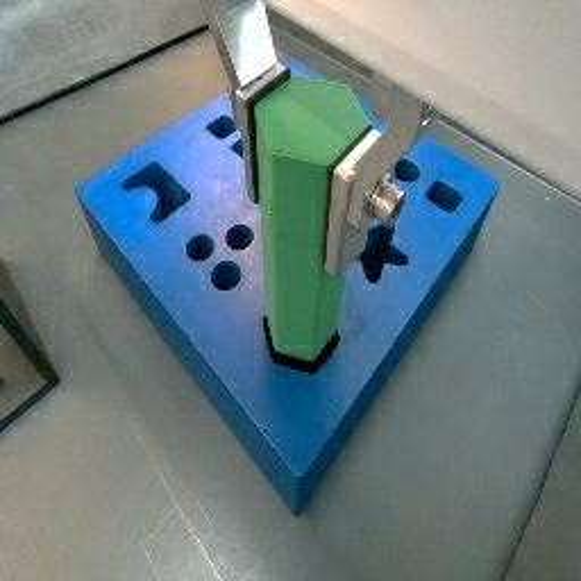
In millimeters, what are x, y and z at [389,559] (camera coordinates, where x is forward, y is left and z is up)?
(190, -57, -110)

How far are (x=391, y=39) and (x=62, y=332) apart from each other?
0.273 meters

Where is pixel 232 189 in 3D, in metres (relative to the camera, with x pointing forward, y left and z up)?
(0.263, 0.038, 0.056)

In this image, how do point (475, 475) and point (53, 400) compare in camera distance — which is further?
point (53, 400)

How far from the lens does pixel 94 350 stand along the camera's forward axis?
255 millimetres

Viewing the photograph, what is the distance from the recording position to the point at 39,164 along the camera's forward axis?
0.363m

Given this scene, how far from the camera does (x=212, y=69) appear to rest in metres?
0.463

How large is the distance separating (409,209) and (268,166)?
0.163 meters

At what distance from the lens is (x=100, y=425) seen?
0.228 m

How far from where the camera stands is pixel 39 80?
41.6 cm

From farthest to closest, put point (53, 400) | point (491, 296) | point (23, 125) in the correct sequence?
point (23, 125), point (491, 296), point (53, 400)

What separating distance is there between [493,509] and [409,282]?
109 mm

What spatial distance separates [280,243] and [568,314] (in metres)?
0.259

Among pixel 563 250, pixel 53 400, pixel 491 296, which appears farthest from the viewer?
pixel 563 250

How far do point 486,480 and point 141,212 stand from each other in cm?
26.0

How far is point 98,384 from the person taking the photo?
0.793 ft

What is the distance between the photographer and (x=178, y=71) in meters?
0.459

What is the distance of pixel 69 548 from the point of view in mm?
193

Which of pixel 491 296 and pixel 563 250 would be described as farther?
pixel 563 250

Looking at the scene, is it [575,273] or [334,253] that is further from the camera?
[575,273]

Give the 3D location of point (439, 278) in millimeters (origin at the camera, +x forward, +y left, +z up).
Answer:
(226, -99, 6)

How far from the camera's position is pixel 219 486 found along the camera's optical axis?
20.9 cm

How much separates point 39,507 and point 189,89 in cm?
36.6
